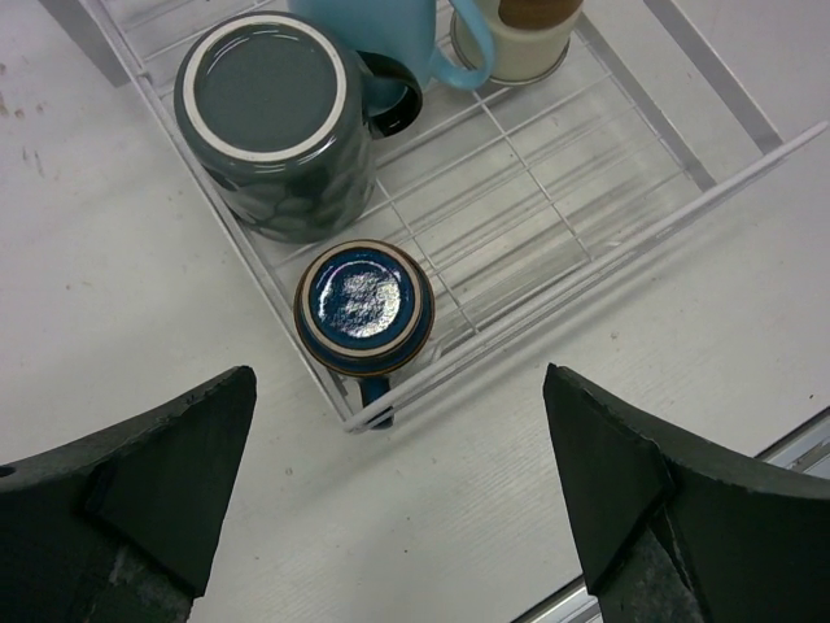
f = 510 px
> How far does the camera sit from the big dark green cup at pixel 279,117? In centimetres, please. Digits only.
21.7
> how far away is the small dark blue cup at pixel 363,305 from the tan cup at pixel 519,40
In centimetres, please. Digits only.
18.4
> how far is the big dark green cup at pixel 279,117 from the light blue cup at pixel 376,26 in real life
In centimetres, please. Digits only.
7.0
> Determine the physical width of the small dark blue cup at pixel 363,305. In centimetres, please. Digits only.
6.1
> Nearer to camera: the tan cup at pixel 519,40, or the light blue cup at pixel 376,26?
light blue cup
